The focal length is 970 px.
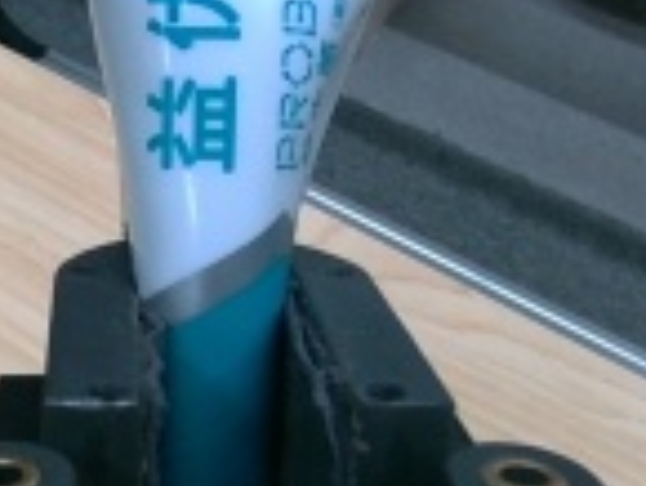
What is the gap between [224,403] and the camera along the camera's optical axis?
0.09m

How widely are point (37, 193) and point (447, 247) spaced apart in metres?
0.95

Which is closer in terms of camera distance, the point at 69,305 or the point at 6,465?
the point at 6,465

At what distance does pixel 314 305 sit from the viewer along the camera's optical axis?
0.09 metres

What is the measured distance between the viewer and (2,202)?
1.229ft

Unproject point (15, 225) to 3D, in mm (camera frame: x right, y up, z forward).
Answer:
(-121, 7, 368)

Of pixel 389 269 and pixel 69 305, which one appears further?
pixel 389 269

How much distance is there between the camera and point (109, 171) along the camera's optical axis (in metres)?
0.40

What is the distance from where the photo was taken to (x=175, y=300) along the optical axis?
0.09 metres

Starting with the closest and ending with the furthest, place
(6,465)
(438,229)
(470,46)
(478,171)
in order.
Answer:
(6,465), (438,229), (478,171), (470,46)

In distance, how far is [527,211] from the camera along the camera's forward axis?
1368 mm

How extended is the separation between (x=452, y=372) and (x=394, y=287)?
0.139ft

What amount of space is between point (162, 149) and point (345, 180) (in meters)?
1.25

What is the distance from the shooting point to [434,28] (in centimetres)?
161.1

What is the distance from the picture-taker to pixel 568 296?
4.200 ft

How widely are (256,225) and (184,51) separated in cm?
1.7

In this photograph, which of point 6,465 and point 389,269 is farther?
point 389,269

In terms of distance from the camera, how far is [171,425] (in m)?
0.09

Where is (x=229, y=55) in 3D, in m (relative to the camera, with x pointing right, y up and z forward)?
(-0.008, 0.016, 0.084)

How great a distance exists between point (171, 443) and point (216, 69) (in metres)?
0.04

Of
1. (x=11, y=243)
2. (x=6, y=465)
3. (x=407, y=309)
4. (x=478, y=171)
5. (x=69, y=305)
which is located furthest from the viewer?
(x=478, y=171)

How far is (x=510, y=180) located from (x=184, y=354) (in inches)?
52.95

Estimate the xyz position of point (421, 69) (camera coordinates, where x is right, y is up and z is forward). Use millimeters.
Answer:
(138, 262, 1531)
